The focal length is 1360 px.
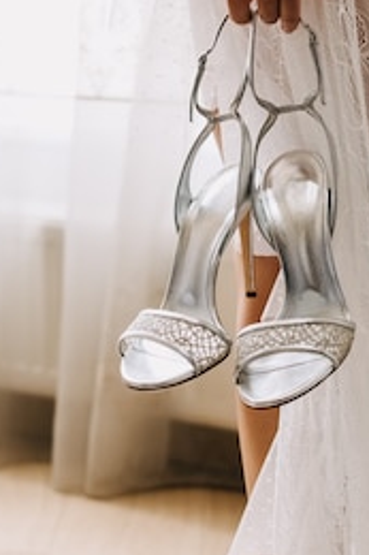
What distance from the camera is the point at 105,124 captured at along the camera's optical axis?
1.97m

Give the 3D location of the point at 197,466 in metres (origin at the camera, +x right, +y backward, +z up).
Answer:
(0.02, -2.09, -0.29)

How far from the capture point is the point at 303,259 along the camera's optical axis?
1.01m

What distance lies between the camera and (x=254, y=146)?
1.09 m

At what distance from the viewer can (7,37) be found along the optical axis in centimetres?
203

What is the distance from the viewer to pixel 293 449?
112 cm

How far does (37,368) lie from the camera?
2.12 metres

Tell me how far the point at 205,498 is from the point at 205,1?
1.03 metres

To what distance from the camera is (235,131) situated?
118 centimetres

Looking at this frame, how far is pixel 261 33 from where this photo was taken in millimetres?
1081

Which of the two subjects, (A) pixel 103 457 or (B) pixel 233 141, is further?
(A) pixel 103 457

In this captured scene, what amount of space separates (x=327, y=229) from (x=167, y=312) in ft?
0.47

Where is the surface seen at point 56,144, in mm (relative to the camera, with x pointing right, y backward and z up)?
(-193, -2086, 200)

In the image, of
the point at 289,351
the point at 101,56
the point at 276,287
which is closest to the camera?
the point at 289,351

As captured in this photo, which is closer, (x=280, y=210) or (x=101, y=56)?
(x=280, y=210)

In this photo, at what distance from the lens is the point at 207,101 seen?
118 centimetres

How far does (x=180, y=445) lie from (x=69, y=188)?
1.41 ft

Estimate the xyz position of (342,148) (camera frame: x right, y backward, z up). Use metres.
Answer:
(0.12, -1.03, 0.10)

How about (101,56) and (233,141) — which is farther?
(101,56)

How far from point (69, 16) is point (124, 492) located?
0.71 m

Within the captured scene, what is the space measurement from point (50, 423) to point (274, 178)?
122 centimetres

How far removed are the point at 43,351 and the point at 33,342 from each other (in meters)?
0.02

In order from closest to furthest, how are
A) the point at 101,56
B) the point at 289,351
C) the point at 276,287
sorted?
the point at 289,351, the point at 276,287, the point at 101,56
